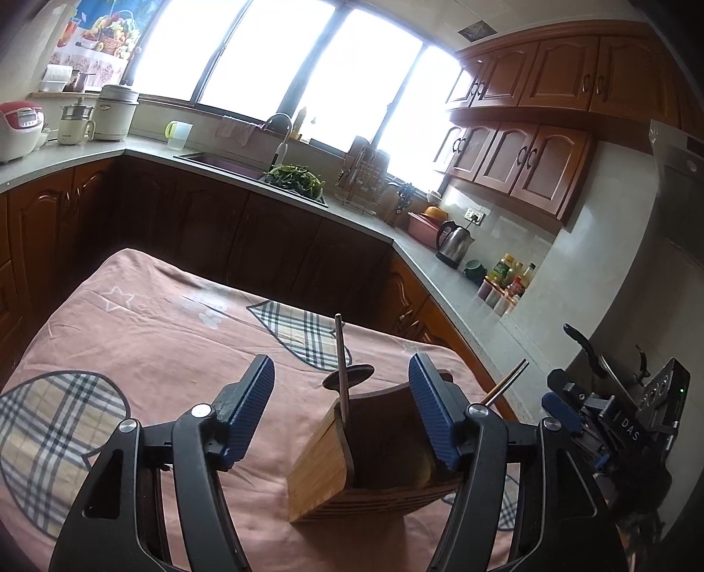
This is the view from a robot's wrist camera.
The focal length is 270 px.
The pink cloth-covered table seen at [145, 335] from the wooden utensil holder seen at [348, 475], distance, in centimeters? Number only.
31.2
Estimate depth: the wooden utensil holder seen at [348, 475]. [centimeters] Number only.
13.9
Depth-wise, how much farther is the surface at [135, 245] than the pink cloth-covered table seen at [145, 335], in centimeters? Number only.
79.9
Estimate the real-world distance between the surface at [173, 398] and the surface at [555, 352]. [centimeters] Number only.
98.7
